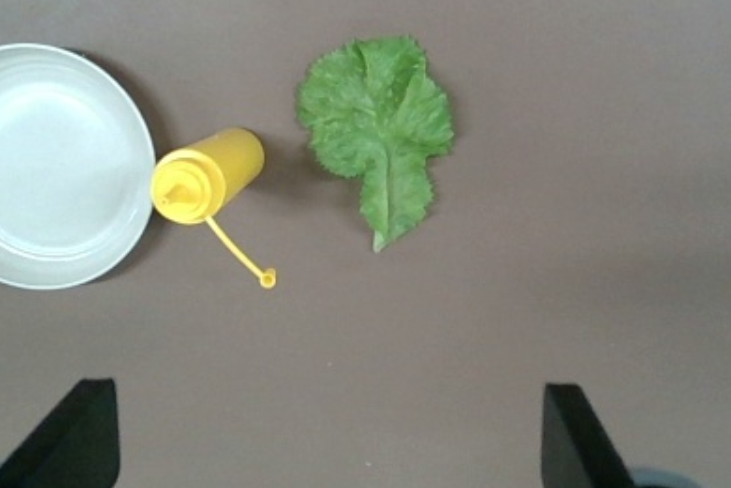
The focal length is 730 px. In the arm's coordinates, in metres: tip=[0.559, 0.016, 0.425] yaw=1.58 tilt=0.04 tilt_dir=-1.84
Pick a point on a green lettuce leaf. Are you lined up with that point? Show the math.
Green lettuce leaf: at (375, 130)
Spot straight below the gripper: (388, 158)
Error right in the picture ≈ -0.010 m
Error up in the picture ≈ 0.022 m
Picture right, in the arm's axes = (cos(yaw), sin(yaw)) = (cos(1.58), sin(1.58)) = (-0.009, 1.000)
Picture up, in the arm's axes = (-sin(yaw), cos(yaw)) = (-1.000, -0.009)
Move = error right × picture right + error up × picture up = -0.010 × (-0.009, 1.000) + 0.022 × (-1.000, -0.009) = (-0.022, -0.010) m
New position = tip + move = (0.559, 0.016) + (-0.022, -0.010) = (0.537, 0.006) m
Length of the move = √((-0.022)² + (-0.010)²) = 0.024 m
Lined up (within 0.02 m)? 0.024 ≥ 0.02, so no
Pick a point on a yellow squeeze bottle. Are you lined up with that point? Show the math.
Yellow squeeze bottle: at (205, 179)
Spot straight below the gripper: (388, 158)
Error right in the picture ≈ -0.109 m
Error up in the picture ≈ 0.006 m (as if seen from straight overhead; perspective puts the point's pixel below the landing spot)
Picture right, in the arm's axes = (cos(yaw), sin(yaw)) = (cos(1.58), sin(1.58)) = (-0.009, 1.000)
Picture up, in the arm's axes = (-sin(yaw), cos(yaw)) = (-1.000, -0.009)
Move = error right × picture right + error up × picture up = -0.109 × (-0.009, 1.000) + 0.006 × (-1.000, -0.009) = (-0.005, -0.109) m
New position = tip + move = (0.559, 0.016) + (-0.005, -0.109) = (0.554, -0.093) m
Length of the move = √((-0.005)² + (-0.109)²) = 0.109 m
Lined up (within 0.02 m)? 0.109 ≥ 0.02, so no
